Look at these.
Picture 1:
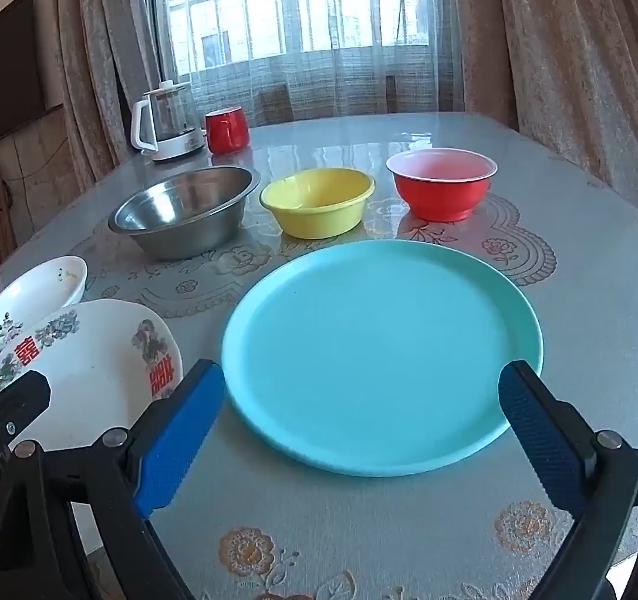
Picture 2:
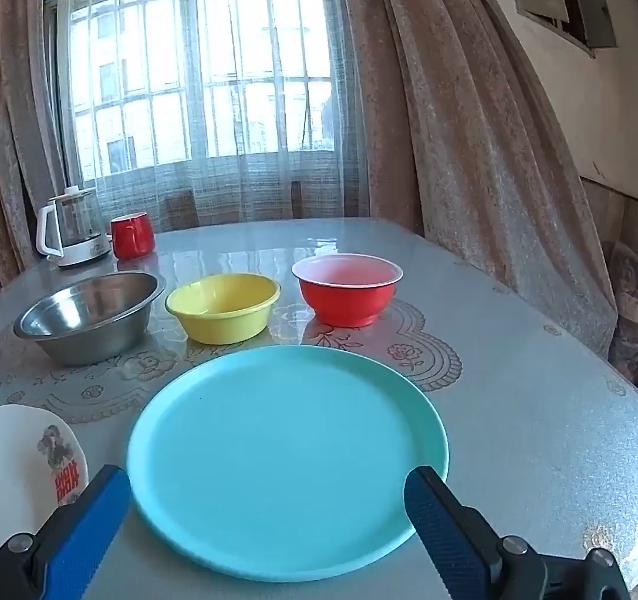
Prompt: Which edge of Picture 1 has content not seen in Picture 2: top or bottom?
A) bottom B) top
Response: A

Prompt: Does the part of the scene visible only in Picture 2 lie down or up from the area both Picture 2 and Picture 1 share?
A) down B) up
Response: B

